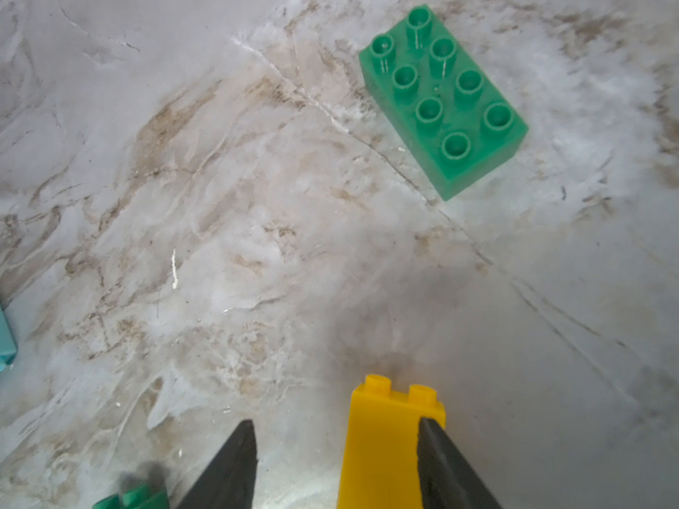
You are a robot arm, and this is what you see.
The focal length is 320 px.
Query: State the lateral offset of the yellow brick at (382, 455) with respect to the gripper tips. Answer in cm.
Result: 1.4cm to the right.
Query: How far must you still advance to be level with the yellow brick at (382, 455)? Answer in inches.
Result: About 0.2in.
